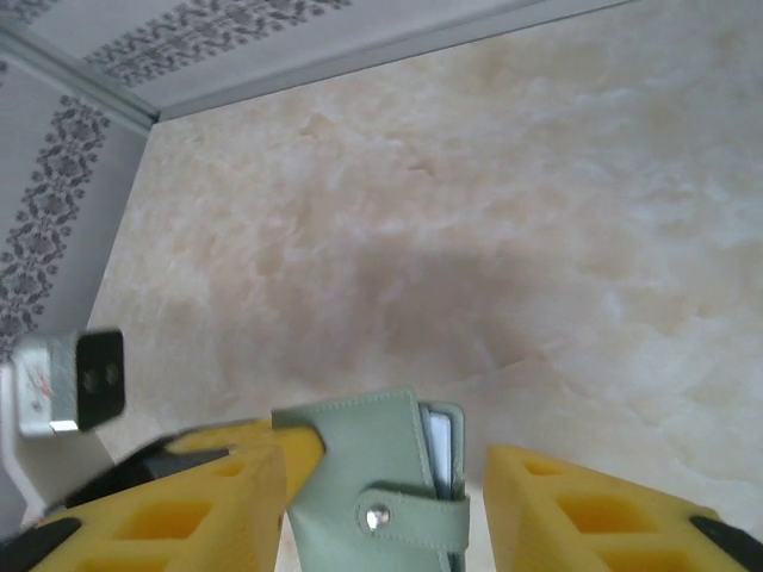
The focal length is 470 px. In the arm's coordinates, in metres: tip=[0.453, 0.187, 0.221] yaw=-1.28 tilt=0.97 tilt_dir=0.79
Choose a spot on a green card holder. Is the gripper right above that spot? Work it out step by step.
Green card holder: at (370, 513)
Spot straight below the gripper: (604, 465)
Gap right in the image: about -0.078 m
Gap up in the image: about -0.019 m
Image right, in the arm's axes = (cos(yaw), sin(yaw)) = (cos(-1.28), sin(-1.28)) = (0.287, -0.958)
Image up, in the arm's axes = (-sin(yaw), cos(yaw)) = (0.958, 0.287)
Move = gap right * image right + gap up * image up = -0.078 * (0.287, -0.958) + (-0.019) * (0.958, 0.287) = (-0.041, 0.069) m
Goal = tip + move = (0.453, 0.187) + (-0.041, 0.069) = (0.412, 0.256) m
Distance to move = sqrt((-0.041)^2 + 0.069^2) = 0.080 m
Lined up (within 0.02 m)? 0.080 >= 0.02, so no
